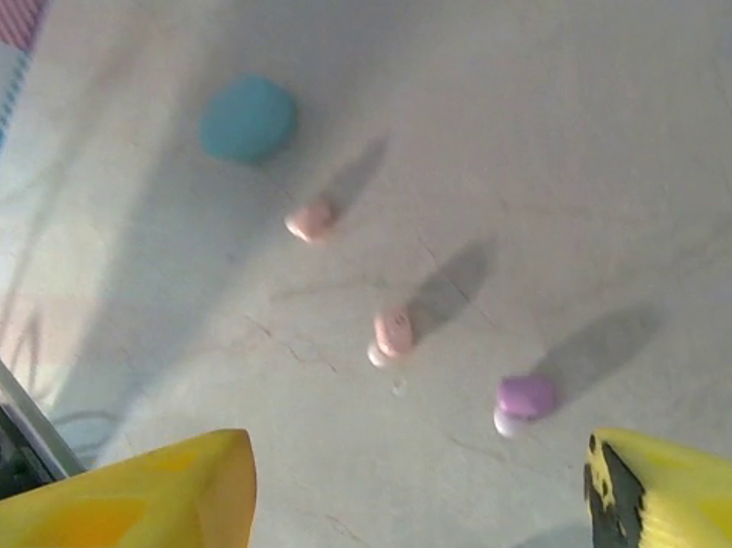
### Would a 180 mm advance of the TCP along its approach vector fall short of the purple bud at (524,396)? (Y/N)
N.

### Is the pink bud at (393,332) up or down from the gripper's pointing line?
Shift down.

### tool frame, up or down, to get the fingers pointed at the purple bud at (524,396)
The gripper should go down.

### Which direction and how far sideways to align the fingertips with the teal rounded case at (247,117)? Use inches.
It comes to 3.5 in left.

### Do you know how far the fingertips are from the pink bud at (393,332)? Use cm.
approx 16.7 cm

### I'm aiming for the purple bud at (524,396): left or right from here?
Right, I think.

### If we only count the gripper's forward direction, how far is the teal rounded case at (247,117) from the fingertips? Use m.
Around 0.247 m to go.

